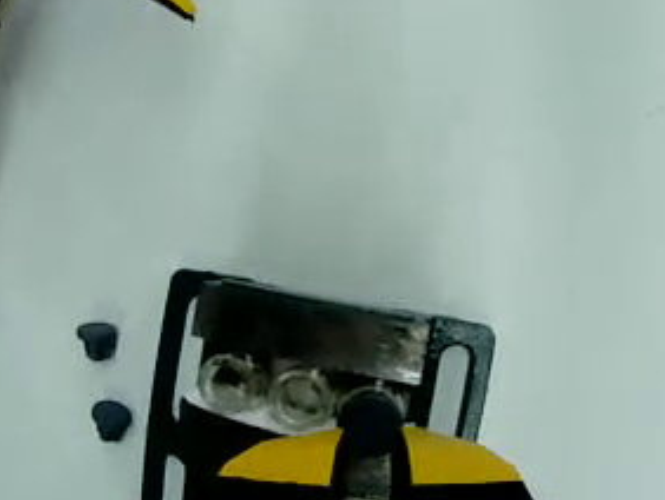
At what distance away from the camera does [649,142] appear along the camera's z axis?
0.195 metres

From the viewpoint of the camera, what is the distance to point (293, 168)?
0.213 meters

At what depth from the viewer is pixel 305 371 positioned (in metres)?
0.154

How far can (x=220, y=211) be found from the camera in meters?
0.215

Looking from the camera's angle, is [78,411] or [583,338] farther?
[78,411]

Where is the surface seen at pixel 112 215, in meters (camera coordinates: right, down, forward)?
(-0.105, -0.014, 0.221)

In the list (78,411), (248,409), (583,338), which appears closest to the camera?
(248,409)

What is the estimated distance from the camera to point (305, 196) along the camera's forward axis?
0.691ft

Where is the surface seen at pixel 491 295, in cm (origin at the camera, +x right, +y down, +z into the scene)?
(6.5, 2.0, 19.7)

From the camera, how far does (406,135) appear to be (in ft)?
0.684

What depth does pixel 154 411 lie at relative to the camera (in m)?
0.204

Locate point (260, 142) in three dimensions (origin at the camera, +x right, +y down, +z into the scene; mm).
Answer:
(-32, -47, 216)

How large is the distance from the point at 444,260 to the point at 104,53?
20.3cm

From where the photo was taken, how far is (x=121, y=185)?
0.222 metres

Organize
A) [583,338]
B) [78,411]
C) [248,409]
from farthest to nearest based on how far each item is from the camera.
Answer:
[78,411]
[583,338]
[248,409]

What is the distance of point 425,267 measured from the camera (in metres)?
0.201

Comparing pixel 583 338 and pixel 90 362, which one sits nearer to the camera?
pixel 583 338

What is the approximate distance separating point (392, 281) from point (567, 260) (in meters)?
0.075

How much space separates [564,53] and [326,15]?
0.116 m

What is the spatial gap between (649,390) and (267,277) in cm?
17.5

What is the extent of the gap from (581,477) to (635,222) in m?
0.115

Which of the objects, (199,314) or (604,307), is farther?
(604,307)

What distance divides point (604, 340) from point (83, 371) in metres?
0.235
